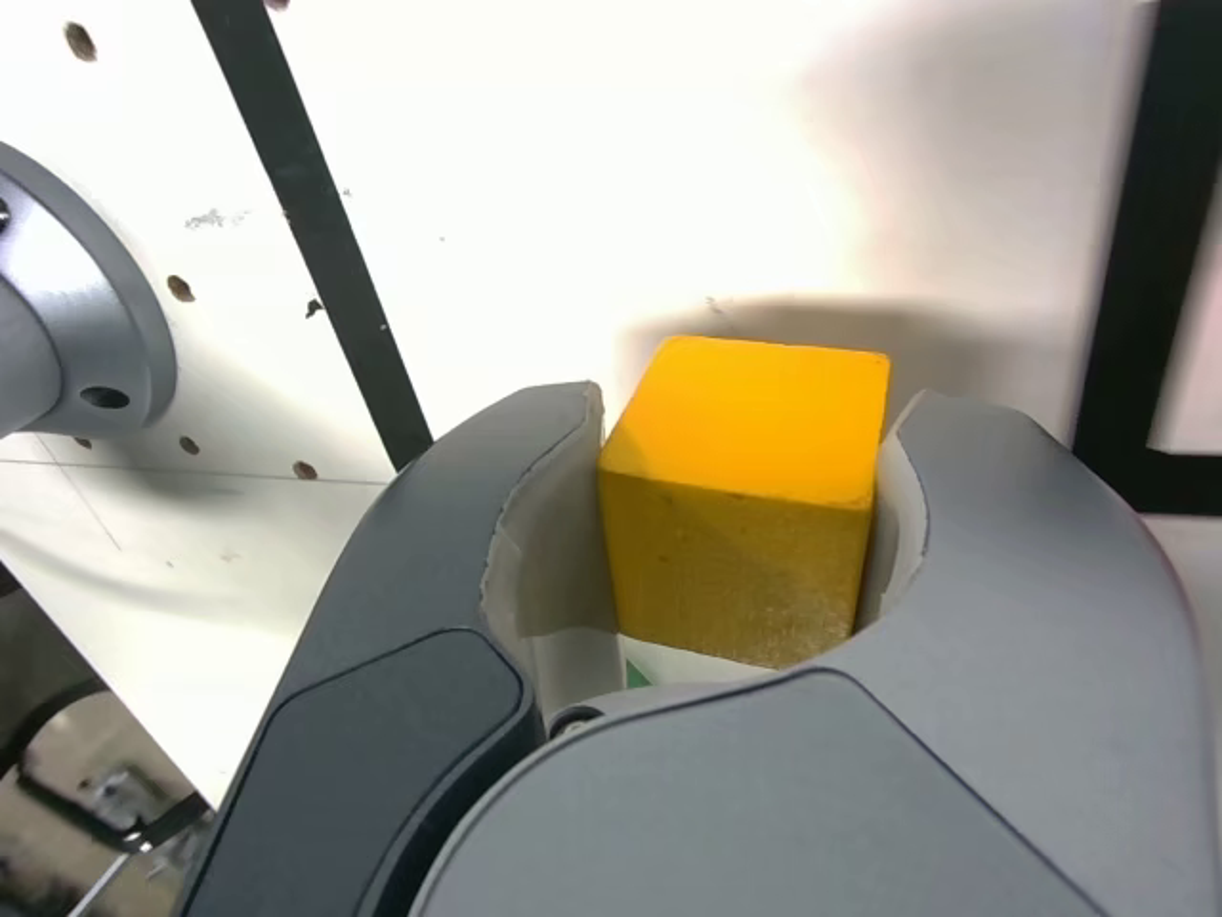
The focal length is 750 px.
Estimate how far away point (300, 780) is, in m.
0.06
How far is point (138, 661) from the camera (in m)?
0.41
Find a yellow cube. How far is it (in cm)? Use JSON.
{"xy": [757, 583], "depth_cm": 11.1}
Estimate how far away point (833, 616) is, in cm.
11.0
